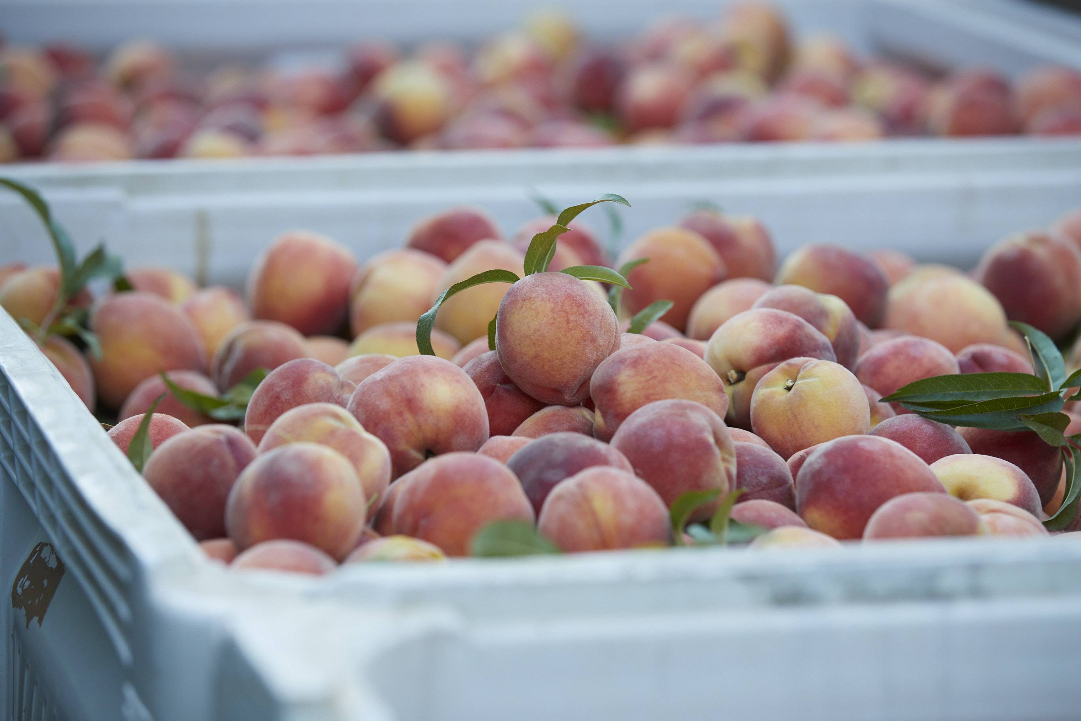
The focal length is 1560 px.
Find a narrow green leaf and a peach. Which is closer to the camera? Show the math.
Narrow green leaf: at (968, 388), depth ≈ 91.5 cm
Peach: at (852, 482), depth ≈ 80.7 cm
Comparison: 80.7 < 91.5
Closer: peach
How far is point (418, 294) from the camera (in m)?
1.209
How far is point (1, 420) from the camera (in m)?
0.876
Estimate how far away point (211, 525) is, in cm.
80.0
